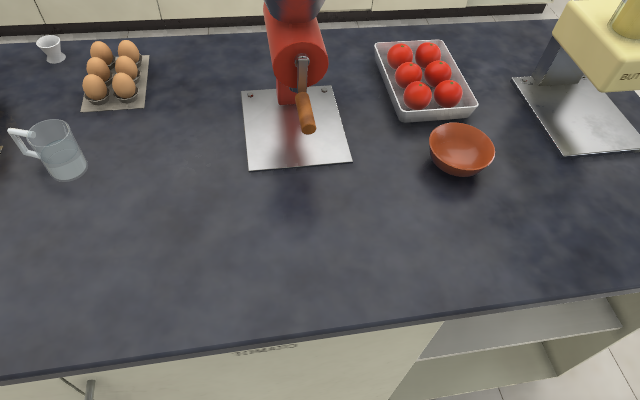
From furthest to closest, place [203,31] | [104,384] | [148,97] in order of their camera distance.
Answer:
[203,31] → [148,97] → [104,384]

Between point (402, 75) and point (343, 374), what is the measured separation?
2.080ft

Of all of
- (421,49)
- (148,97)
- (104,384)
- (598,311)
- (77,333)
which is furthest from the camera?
(598,311)

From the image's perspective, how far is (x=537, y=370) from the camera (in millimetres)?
1406

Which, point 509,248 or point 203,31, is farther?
point 203,31

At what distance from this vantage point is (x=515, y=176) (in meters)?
0.862

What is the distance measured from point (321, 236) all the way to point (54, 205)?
1.507 feet

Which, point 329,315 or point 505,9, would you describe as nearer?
point 329,315

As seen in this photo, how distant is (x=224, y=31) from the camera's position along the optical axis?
102.92 inches

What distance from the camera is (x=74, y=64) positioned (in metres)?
0.990

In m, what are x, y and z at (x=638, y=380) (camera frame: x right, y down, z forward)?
(1.084, 0.614, 1.516)

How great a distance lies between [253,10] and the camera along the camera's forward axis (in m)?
2.518

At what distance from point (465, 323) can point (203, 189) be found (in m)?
0.721

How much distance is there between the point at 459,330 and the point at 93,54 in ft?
3.426

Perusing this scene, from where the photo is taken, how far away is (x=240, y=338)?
641mm

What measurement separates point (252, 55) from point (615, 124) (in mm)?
815

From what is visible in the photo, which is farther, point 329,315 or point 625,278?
point 625,278

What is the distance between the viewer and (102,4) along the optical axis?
2.352 metres

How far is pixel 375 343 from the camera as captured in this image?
30.37 inches

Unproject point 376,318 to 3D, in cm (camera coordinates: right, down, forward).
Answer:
(8.5, 17.9, 67.1)

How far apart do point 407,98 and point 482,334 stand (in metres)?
0.603

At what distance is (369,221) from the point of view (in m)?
0.778

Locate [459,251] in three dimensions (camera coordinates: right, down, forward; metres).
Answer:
(0.235, 0.087, 0.751)
